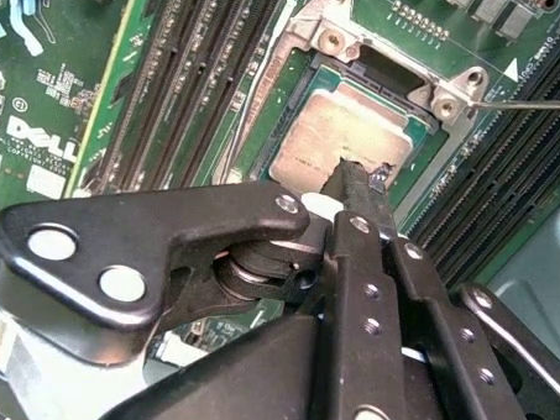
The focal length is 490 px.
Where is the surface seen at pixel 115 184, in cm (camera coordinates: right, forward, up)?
(-6.2, 19.2, 1.0)

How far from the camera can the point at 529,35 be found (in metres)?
0.160

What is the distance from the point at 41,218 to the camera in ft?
0.244

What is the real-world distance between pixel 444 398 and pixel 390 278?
0.087 ft

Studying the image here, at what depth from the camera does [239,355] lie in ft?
0.233

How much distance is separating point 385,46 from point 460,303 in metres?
0.091

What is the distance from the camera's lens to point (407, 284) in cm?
10.7

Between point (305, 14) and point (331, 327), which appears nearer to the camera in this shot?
point (331, 327)

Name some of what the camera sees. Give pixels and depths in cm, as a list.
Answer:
- chip [325, 134]: 17.3 cm

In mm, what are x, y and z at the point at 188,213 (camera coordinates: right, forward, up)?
(-17, 93, -1)

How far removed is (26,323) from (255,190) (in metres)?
0.055

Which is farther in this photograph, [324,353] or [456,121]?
[456,121]

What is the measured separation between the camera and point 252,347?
0.242 feet

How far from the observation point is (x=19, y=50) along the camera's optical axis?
175 millimetres

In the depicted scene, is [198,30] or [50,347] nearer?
[50,347]

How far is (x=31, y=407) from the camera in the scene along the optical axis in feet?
0.232

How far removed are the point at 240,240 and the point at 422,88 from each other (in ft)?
0.336

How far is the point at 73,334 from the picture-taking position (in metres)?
0.067
